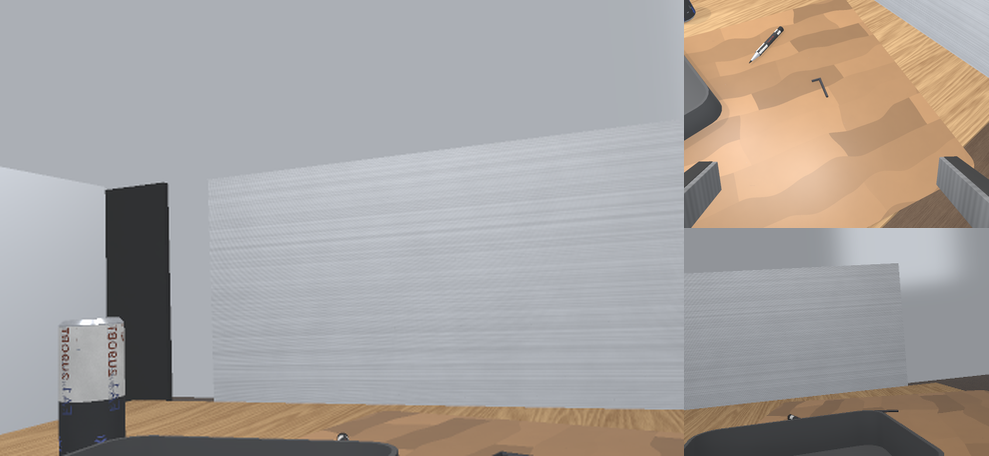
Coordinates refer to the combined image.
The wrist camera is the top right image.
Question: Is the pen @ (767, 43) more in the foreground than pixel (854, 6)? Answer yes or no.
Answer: yes

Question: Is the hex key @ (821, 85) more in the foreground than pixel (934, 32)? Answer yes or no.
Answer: yes

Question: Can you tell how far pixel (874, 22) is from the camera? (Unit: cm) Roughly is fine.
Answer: Approximately 49 cm.

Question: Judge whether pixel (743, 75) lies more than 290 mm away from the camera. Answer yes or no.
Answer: yes

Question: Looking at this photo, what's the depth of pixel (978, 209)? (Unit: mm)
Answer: It's 80 mm away.

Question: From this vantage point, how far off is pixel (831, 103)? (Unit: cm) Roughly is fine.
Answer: Depth: 38 cm.

